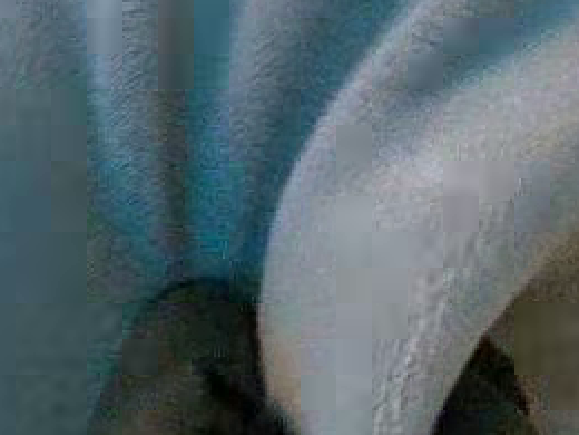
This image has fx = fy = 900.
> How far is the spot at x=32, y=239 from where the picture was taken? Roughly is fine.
9 cm
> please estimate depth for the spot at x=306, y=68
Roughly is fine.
9 cm
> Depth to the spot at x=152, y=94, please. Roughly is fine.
9 cm
